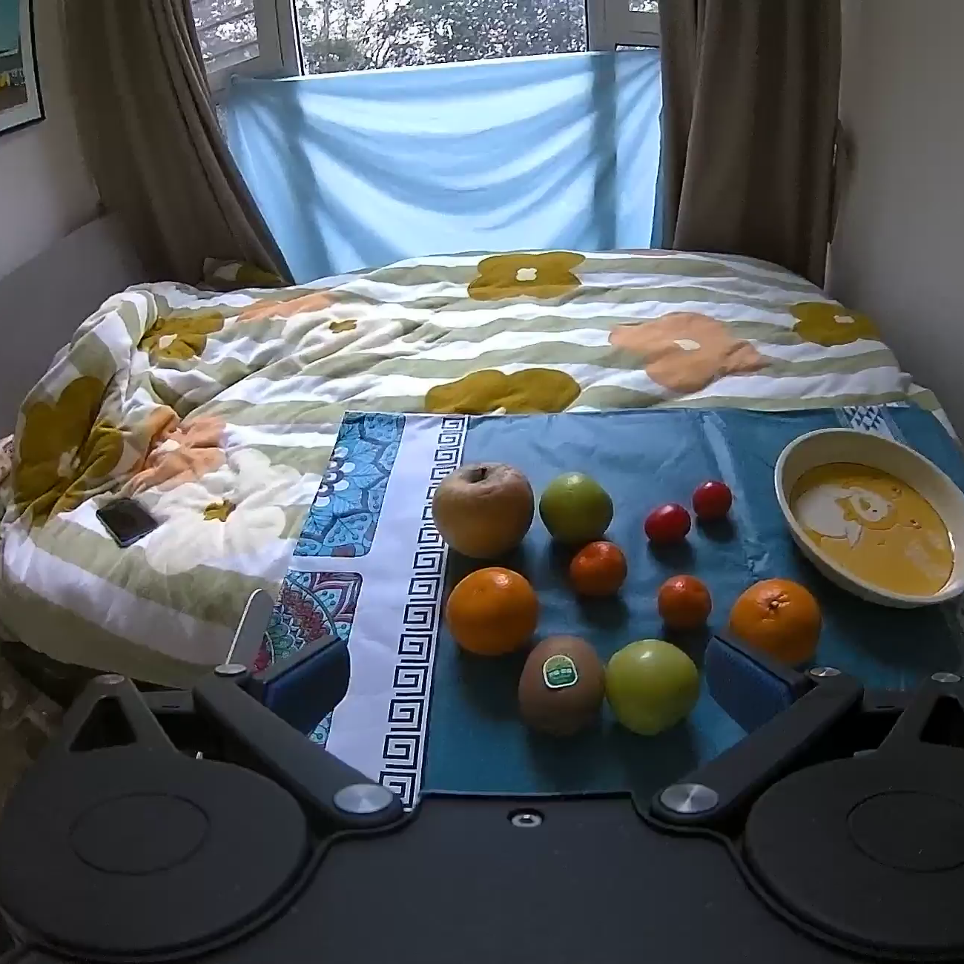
> narrower than 0.03 metres, the kiwi at <563, 681>?
a: Yes b: No
b
> how far is it the dark phone at <121, 517> to the flowered quilt at <204, 406>
a: 0.578 metres b: 1.064 metres c: 1.960 metres d: 0.314 metres
d
> Is it the brownish apple at <484, 503> or the dark phone at <121, 517> that's farther from the camera?
a: the brownish apple b: the dark phone
b
